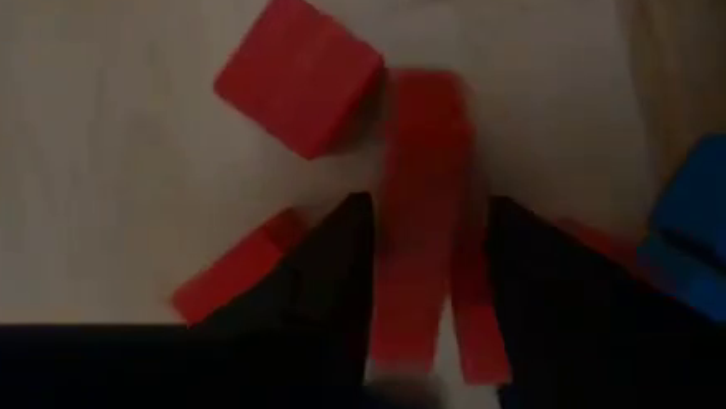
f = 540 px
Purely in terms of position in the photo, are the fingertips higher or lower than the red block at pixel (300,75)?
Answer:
lower
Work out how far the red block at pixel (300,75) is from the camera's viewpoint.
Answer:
roughly 12.9 cm
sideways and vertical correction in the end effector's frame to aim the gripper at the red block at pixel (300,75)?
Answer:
left by 2.9 cm; up by 2.3 cm
